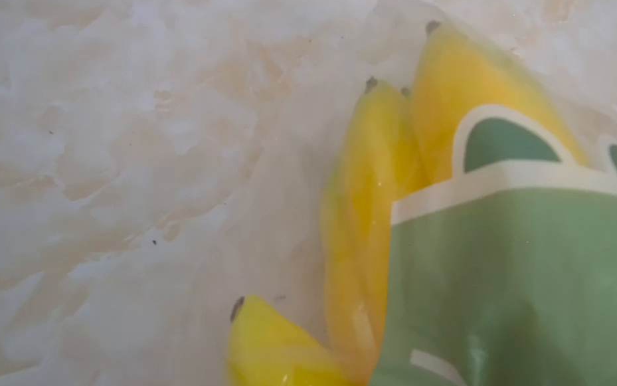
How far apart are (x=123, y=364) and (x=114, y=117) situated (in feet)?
0.286

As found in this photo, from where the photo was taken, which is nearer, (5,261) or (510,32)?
(5,261)

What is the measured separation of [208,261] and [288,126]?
0.062 metres

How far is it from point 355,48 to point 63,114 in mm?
123

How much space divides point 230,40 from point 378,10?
0.072 m

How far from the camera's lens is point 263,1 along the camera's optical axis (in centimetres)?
20.9

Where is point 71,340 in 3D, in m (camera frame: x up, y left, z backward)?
(-0.047, 0.079, -0.154)

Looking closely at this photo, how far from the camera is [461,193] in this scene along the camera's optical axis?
0.094 metres

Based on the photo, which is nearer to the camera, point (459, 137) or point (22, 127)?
point (459, 137)

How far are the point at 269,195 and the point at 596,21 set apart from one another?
19.9 centimetres

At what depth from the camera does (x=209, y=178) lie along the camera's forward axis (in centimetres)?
17.8

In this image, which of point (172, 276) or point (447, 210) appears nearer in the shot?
point (447, 210)

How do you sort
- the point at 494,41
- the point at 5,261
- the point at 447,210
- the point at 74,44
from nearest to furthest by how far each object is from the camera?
the point at 447,210, the point at 5,261, the point at 74,44, the point at 494,41

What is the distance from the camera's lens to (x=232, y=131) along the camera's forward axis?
186mm

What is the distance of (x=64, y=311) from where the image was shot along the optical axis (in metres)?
0.156

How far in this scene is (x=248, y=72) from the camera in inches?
7.71

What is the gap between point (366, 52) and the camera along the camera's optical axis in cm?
20.8

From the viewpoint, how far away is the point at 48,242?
0.163m

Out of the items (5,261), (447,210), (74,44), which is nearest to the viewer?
(447,210)

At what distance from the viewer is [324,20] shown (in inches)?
8.28

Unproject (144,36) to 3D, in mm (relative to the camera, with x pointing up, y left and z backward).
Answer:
(61, 68, -195)

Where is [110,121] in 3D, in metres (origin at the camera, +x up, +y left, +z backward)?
(0.026, 0.076, -0.181)

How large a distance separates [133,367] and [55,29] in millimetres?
129
